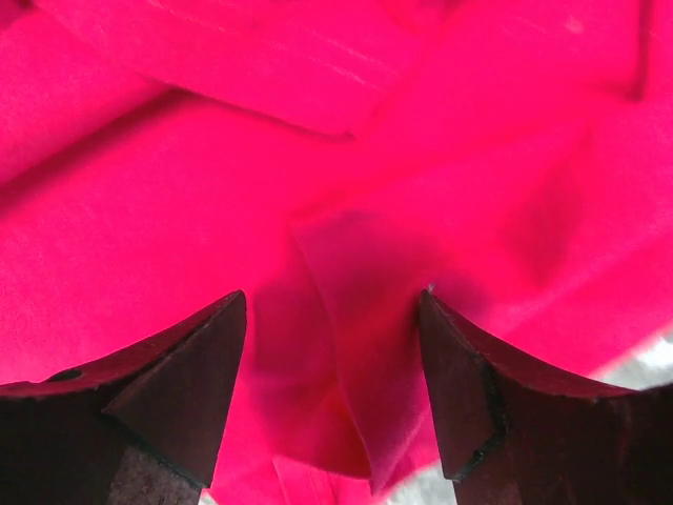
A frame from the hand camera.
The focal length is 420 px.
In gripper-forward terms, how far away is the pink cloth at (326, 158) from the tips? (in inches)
1.4
